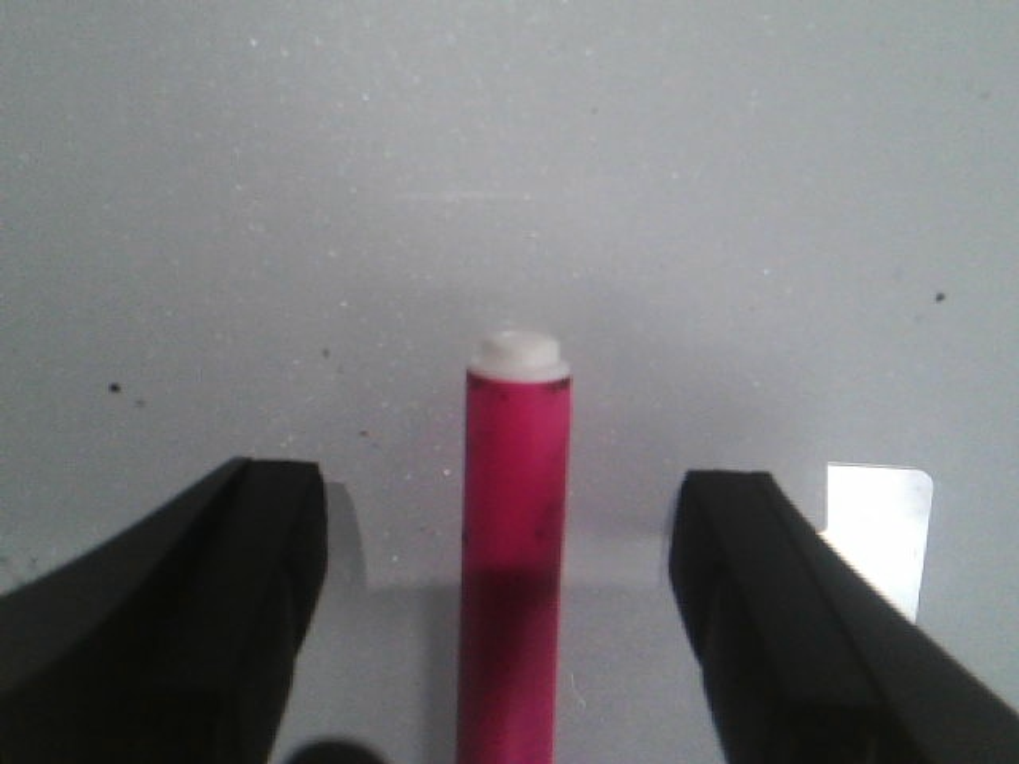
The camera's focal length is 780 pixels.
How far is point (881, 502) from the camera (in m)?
0.134
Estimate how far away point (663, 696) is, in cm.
13.9
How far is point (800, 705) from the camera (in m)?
0.072
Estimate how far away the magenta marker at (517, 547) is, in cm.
12.9
